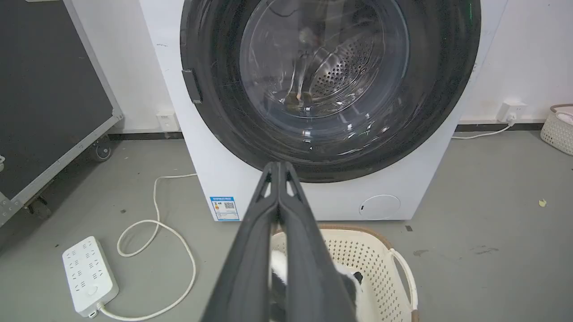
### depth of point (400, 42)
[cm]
Estimated at 38.1 centimeters.

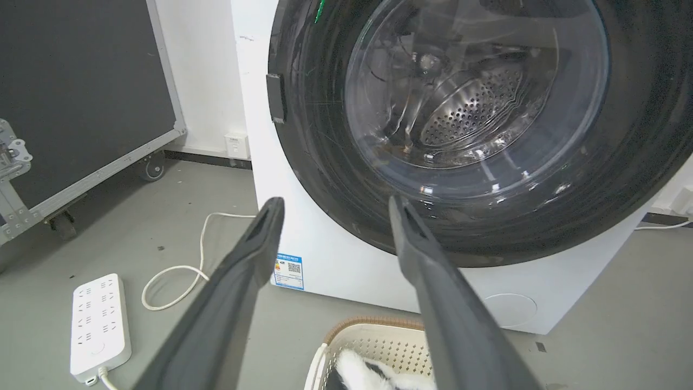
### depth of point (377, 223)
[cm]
Estimated at 40.8 centimeters.

